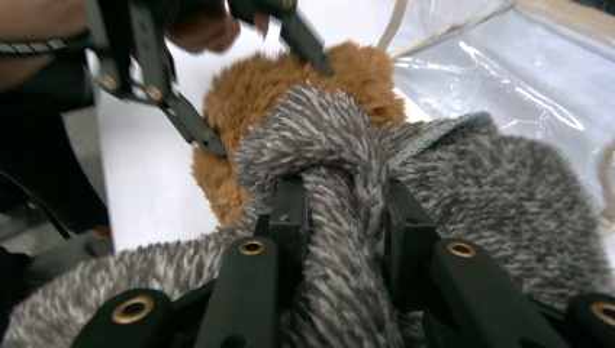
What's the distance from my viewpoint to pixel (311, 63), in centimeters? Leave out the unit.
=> 18.2
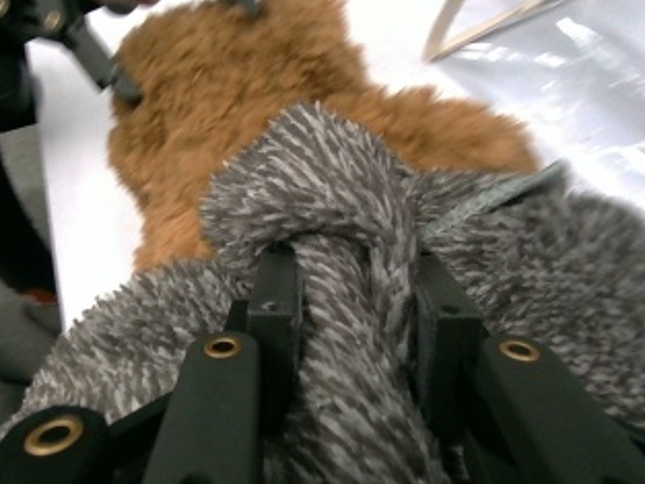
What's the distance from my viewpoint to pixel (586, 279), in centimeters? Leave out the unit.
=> 10.9
